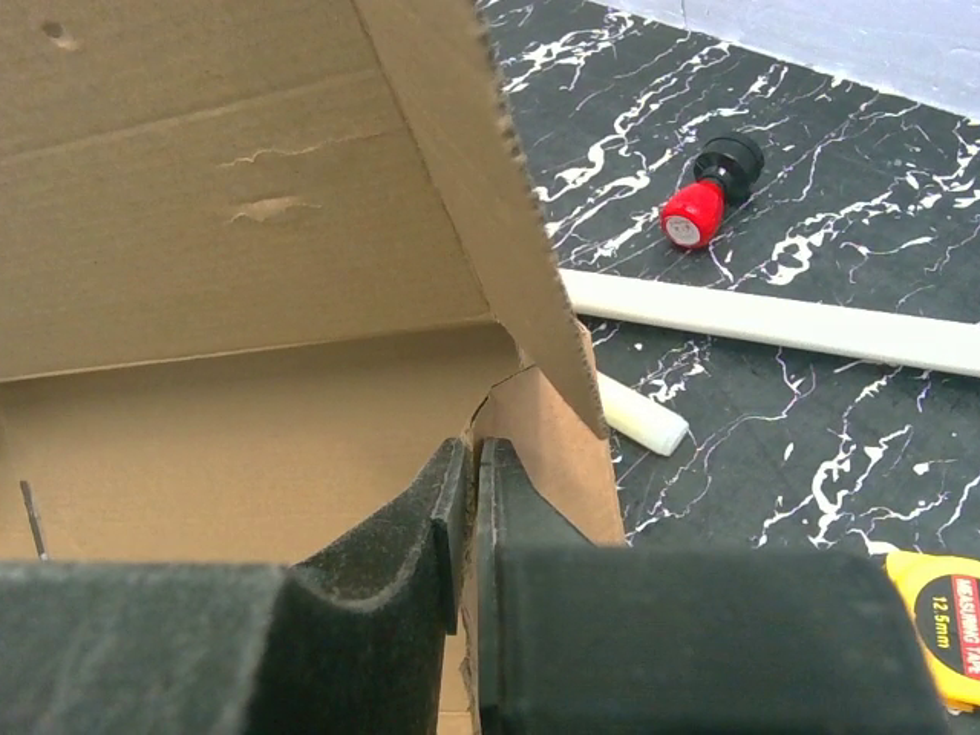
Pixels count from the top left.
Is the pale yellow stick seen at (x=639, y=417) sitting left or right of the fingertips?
right
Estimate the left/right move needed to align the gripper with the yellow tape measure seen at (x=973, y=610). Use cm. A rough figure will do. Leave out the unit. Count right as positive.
19
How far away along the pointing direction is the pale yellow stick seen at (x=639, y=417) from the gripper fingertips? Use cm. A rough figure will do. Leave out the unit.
12
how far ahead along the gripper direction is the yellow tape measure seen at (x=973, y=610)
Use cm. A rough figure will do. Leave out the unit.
1
